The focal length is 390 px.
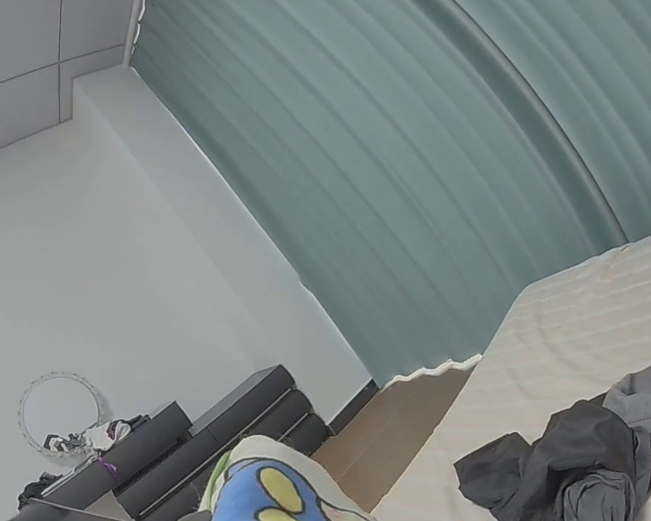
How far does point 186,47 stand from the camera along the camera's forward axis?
2.114 m

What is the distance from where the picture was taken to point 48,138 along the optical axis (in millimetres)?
2323

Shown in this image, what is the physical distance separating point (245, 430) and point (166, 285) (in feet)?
3.548

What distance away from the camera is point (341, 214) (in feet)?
6.801

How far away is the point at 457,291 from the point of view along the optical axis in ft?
6.052

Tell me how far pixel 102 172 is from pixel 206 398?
176.7 cm

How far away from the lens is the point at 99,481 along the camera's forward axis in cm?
142.7

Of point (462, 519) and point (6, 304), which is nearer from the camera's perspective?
point (462, 519)

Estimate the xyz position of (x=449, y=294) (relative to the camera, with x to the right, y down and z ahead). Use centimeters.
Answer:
(59.4, 15.3, 188.0)

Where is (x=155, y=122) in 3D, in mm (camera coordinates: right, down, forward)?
(-1095, -968, 2407)

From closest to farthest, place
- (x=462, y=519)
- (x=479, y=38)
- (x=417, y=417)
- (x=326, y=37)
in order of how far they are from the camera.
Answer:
1. (x=462, y=519)
2. (x=479, y=38)
3. (x=326, y=37)
4. (x=417, y=417)

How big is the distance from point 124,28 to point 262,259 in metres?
1.854

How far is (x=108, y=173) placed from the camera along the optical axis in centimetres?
246.6

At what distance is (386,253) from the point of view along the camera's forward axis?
2.010 m

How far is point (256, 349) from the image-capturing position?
2334 mm

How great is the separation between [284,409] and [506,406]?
156.8 cm

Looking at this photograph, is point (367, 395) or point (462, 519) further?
point (367, 395)

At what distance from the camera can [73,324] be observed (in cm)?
195.5

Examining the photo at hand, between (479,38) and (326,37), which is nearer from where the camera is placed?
(479,38)

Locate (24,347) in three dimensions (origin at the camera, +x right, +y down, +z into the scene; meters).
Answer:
(-1.712, 0.472, 1.733)

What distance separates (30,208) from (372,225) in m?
2.153

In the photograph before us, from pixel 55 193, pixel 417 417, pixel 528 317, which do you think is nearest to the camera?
pixel 528 317

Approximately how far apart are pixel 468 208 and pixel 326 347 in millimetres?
1236
